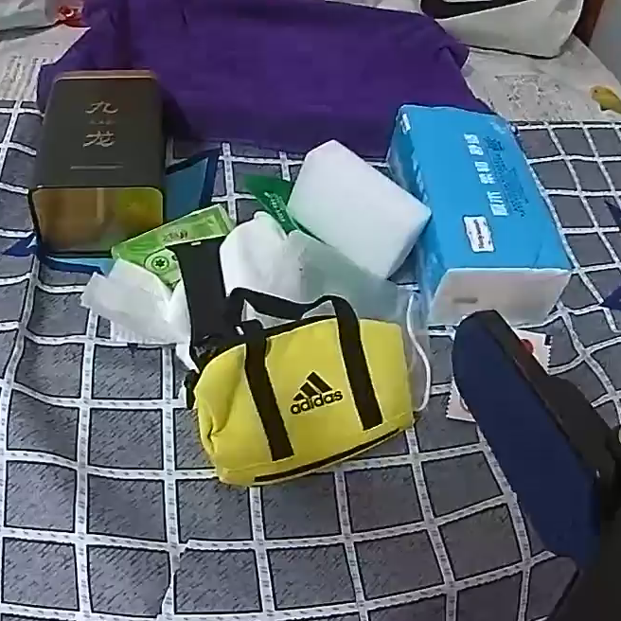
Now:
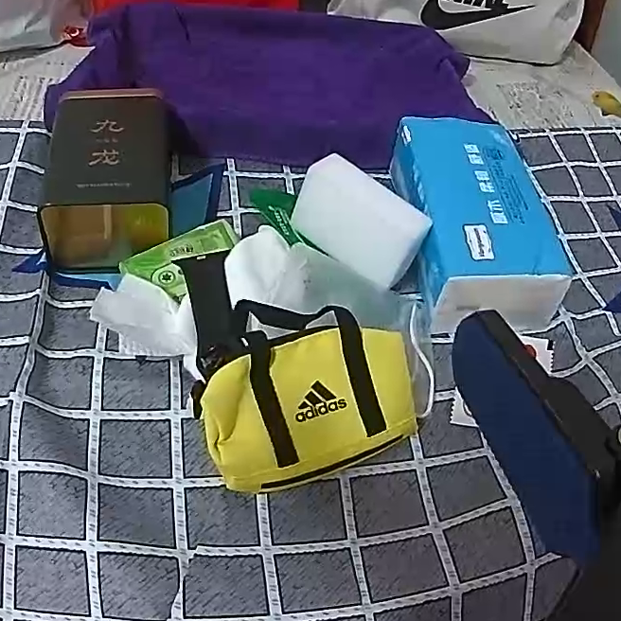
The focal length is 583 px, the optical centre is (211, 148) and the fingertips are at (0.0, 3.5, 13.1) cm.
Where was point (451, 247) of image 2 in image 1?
[450, 238]
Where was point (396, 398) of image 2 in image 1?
[393, 391]
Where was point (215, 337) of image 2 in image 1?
[209, 325]
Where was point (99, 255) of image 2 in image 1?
[92, 239]
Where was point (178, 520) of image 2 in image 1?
[169, 512]
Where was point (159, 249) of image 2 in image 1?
[153, 234]
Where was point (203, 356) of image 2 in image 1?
[196, 345]
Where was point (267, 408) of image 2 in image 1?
[262, 400]
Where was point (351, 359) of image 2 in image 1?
[348, 350]
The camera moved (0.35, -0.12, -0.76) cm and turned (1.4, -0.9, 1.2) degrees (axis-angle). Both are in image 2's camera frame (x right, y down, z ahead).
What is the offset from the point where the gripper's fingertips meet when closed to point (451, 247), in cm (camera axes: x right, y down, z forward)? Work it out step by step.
Same point in image 1: (450, 238)
Lens distortion: noticeable, but triangulation still works here
With the camera's turn undone = (450, 238) rotated by (-1.4, 0.9, -1.2) degrees = (464, 248)
Disparity in x = 464 - 451 = 13 px
Pixels from centre = 464 - 211 = 253 px
Depth = (focal length * move right - pixels from centre * move ahead) / disparity = (583 * 0.35 - 253 * (-0.76)) / 13 = (204.05 - (-192.28)) / 13 = 396.33 / 13 = 30.5 cm
Right of the camera: about 13.5 cm
Down from the camera: about 5.5 cm
Offset = (right, down, depth) - fingertips = (13.5, 5.5, 30.5) - (0.0, 3.5, 13.1) = (13.5, 2.0, 17.4) cm
Between the fingers? no
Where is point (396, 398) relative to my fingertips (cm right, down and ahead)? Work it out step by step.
Same point in image 1: (393, 391)
Lens distortion: noticeable, but triangulation still works here
With the camera's turn undone = (393, 391) rotated by (-1.4, 0.9, -1.2) degrees = (410, 405)
Disparity in x = 410 - 396 = 14 px
Pixels from centre = 410 - 211 = 199 px
Depth = (focal length * move right - pixels from centre * move ahead) / disparity = (583 * 0.35 - 199 * (-0.76)) / 14 = (204.05 - (-151.24)) / 14 = 355.29 / 14 = 25.4 cm
Right of the camera: about 8.9 cm
Down from the camera: about 12.1 cm
Offset = (right, down, depth) - fingertips = (8.9, 12.1, 25.4) - (0.0, 3.5, 13.1) = (8.9, 8.6, 12.3) cm
Between the fingers? no
